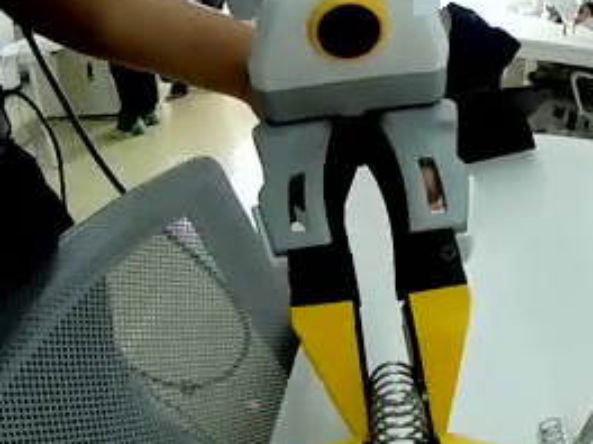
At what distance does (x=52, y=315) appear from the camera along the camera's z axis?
0.819ft

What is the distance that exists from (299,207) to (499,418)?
0.757ft

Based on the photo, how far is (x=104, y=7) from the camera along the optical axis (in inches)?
11.63

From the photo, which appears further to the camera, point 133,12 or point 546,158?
point 546,158

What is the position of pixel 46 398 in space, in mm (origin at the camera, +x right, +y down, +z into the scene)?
(-147, 96, 230)

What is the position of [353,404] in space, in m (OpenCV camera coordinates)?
(0.016, 0.056, 0.137)

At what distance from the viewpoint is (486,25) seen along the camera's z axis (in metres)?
0.944

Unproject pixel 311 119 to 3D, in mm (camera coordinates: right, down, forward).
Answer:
(5, -42, 193)

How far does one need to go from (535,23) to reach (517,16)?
0.410m

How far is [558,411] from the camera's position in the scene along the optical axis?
0.286 meters

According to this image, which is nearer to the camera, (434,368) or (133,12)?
(434,368)

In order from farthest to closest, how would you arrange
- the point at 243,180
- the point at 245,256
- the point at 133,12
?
the point at 243,180
the point at 245,256
the point at 133,12

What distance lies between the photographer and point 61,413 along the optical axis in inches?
9.24

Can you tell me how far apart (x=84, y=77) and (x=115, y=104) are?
392 mm

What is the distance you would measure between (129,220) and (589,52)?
2171mm

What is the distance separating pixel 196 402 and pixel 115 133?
3.295 metres

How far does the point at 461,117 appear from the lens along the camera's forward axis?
2.080 ft

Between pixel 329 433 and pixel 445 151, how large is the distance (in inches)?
8.52

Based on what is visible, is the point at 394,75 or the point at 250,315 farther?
the point at 250,315

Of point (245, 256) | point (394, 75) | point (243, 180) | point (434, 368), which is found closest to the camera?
point (434, 368)

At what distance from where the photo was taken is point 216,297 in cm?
35.6

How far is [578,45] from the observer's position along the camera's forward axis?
5.842 ft

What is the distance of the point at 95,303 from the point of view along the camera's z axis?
0.276 meters
